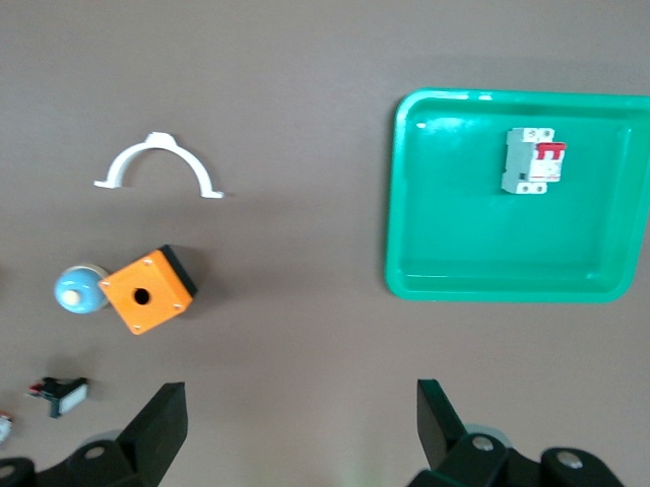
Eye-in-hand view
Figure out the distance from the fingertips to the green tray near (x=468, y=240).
around 0.420 meters
